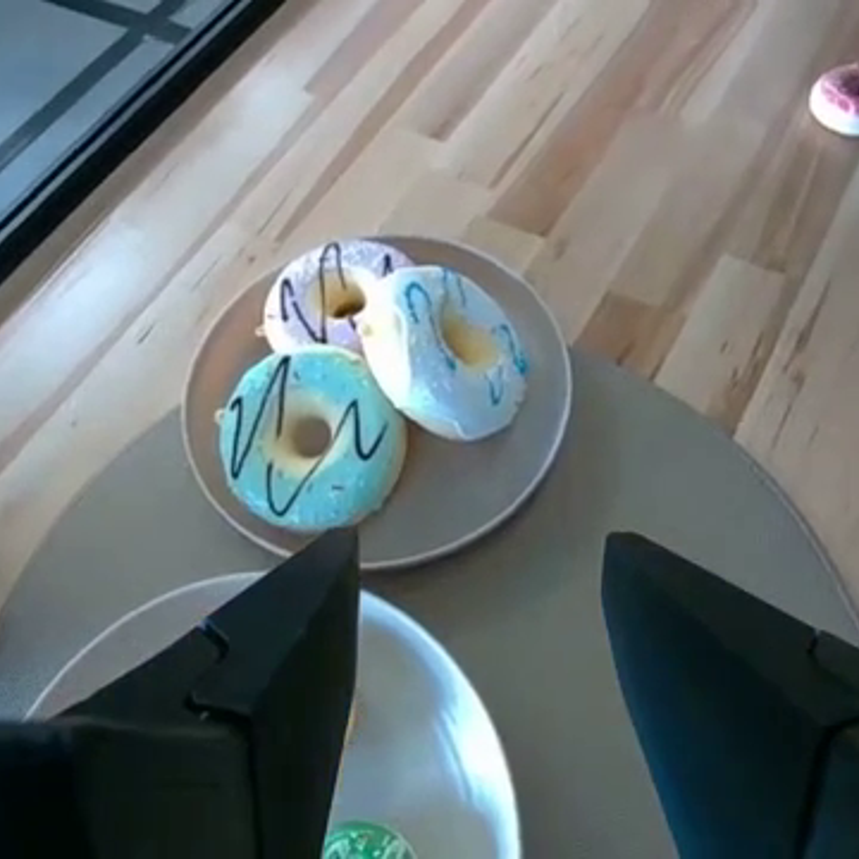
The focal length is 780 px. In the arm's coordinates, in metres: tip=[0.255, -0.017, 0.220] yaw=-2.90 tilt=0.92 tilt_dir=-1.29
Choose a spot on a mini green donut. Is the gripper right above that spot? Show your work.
Mini green donut: at (311, 425)
Spot straight below the gripper: (485, 788)
Gap right in the image ~ -0.071 m
Gap up in the image ~ 0.145 m
Image right, in the arm's axes = (cos(yaw), sin(yaw)) = (cos(-2.90), sin(-2.90)) = (-0.971, -0.239)
Image up, in the arm's axes = (-sin(yaw), cos(yaw)) = (0.239, -0.971)
Move = gap right * image right + gap up * image up = -0.071 * (-0.971, -0.239) + 0.145 * (0.239, -0.971) = (0.104, -0.124) m
Goal = tip + move = (0.255, -0.017) + (0.104, -0.124) = (0.359, -0.141) m
Length of the move = sqrt(0.104**2 + (-0.124)**2) = 0.162 m
Lined up (within 0.02 m)? 0.162 >= 0.02, so no
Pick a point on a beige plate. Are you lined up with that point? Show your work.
Beige plate: at (464, 480)
Spot straight below the gripper: (485, 788)
Gap right in the image ~ -0.005 m
Gap up in the image ~ 0.132 m
Image right, in the arm's axes = (cos(yaw), sin(yaw)) = (cos(-2.90), sin(-2.90)) = (-0.971, -0.239)
Image up, in the arm's axes = (-sin(yaw), cos(yaw)) = (0.239, -0.971)
Move = gap right * image right + gap up * image up = -0.005 * (-0.971, -0.239) + 0.132 * (0.239, -0.971) = (0.036, -0.127) m
Goal = tip + move = (0.255, -0.017) + (0.036, -0.127) = (0.291, -0.144) m
Length of the move = sqrt(0.036**2 + (-0.127)**2) = 0.132 m
Lined up (within 0.02 m)? 0.132 >= 0.02, so no
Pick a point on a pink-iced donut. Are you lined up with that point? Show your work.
Pink-iced donut: at (316, 299)
Spot straight below the gripper: (485, 788)
Gap right in the image ~ -0.075 m
Gap up in the image ~ 0.221 m
Image right, in the arm's axes = (cos(yaw), sin(yaw)) = (cos(-2.90), sin(-2.90)) = (-0.971, -0.239)
Image up, in the arm's axes = (-sin(yaw), cos(yaw)) = (0.239, -0.971)
Move = gap right * image right + gap up * image up = -0.075 * (-0.971, -0.239) + 0.221 * (0.239, -0.971) = (0.126, -0.197) m
Goal = tip + move = (0.255, -0.017) + (0.126, -0.197) = (0.381, -0.214) m
Length of the move = sqrt(0.126**2 + (-0.197)**2) = 0.234 m
Lined up (within 0.02 m)? 0.234 >= 0.02, so no
